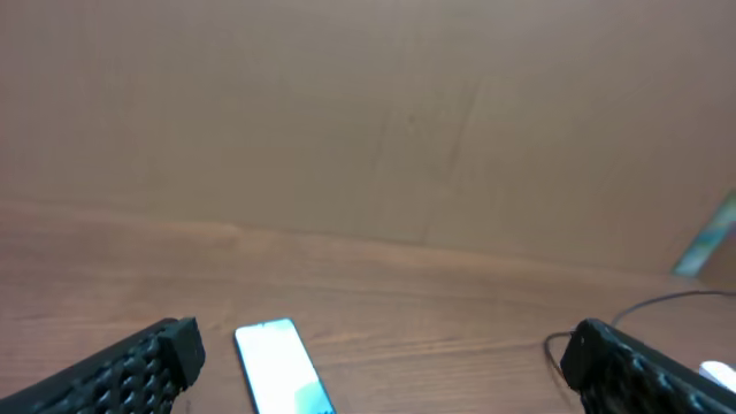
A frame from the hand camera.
Euclidean distance to the phone from fingertips - 36 cm.
